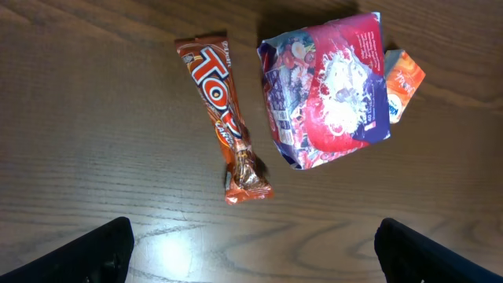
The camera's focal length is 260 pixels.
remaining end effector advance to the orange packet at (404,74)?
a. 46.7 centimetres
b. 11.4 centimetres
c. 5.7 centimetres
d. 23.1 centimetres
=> d
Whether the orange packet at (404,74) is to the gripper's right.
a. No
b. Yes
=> b
